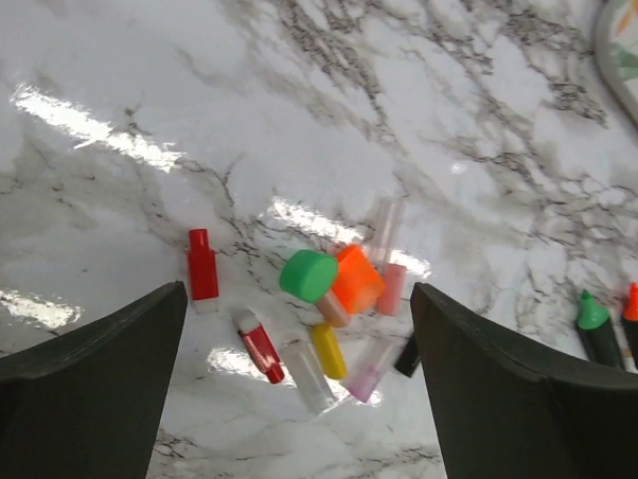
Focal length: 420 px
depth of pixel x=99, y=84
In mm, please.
Pixel x=99, y=84 lies at roughly 186 mm from the camera.
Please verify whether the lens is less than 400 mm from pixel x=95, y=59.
Yes
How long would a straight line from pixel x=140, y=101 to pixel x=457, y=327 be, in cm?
The estimated distance from pixel x=457, y=327 to pixel x=140, y=101 is 17.1 cm.
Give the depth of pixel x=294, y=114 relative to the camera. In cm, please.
The distance between the lens and pixel x=294, y=114 is 22.2 cm.
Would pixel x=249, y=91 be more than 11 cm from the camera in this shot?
Yes
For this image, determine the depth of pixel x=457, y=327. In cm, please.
Measured from the camera, pixel x=457, y=327 is 10.4 cm away.
